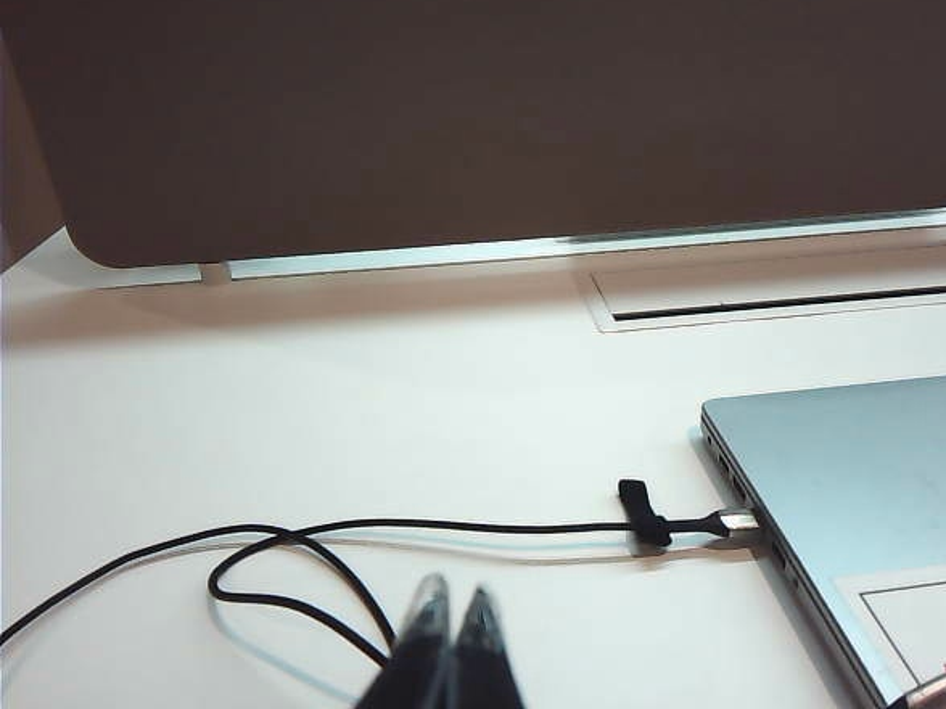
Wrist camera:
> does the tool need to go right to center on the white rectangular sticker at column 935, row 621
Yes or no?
Yes
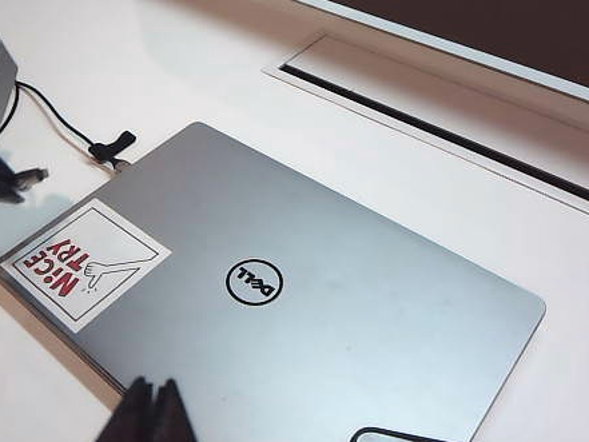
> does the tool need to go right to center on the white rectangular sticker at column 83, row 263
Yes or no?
No
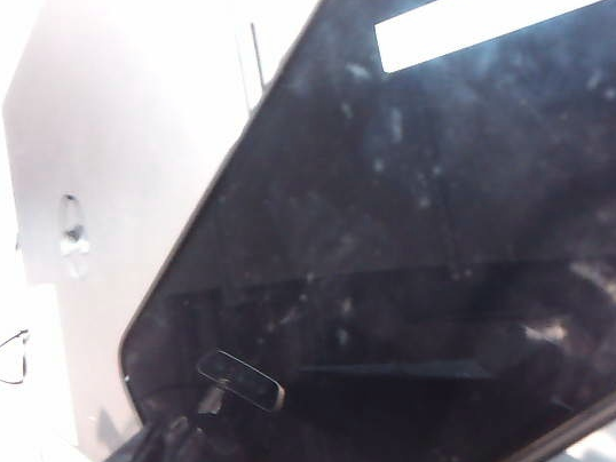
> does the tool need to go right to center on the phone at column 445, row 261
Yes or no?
Yes
